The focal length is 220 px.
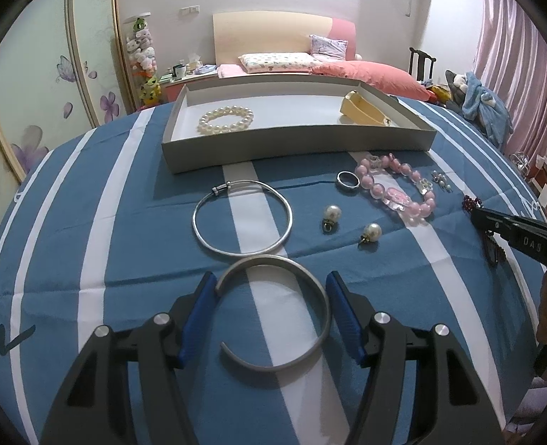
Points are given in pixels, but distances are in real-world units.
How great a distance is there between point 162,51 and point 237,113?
203.8cm

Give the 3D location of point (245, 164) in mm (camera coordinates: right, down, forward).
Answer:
(-26, -54, 195)

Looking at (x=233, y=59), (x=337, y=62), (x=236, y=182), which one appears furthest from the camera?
(x=233, y=59)

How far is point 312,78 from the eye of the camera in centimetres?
32.2

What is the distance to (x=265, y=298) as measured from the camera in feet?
0.394

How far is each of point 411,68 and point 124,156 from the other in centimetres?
281.4

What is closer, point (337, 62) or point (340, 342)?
point (340, 342)

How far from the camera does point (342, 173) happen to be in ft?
0.610

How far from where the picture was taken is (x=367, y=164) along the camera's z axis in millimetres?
192

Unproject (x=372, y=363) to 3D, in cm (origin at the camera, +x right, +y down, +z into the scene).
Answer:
(3.5, 5.0, 6.0)

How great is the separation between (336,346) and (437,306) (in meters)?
0.082

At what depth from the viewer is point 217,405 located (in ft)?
0.262

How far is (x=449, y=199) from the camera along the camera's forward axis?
0.590 ft

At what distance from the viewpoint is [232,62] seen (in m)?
1.615

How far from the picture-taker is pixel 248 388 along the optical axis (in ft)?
0.287

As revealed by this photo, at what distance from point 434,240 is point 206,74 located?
1912mm

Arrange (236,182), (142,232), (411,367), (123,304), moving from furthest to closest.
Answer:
(236,182) > (142,232) > (123,304) > (411,367)

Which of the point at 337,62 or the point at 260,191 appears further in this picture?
the point at 337,62

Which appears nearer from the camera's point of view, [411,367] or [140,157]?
[411,367]

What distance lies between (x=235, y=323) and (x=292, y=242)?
2.50 inches

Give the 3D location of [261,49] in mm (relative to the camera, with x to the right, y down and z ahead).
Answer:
(-115, -1632, 1577)

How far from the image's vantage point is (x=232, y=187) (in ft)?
0.575
